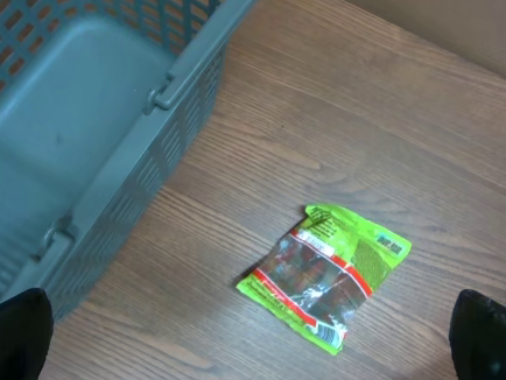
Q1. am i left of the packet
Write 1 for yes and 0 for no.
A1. 1

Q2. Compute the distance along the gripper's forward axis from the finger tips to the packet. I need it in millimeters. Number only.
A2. 286

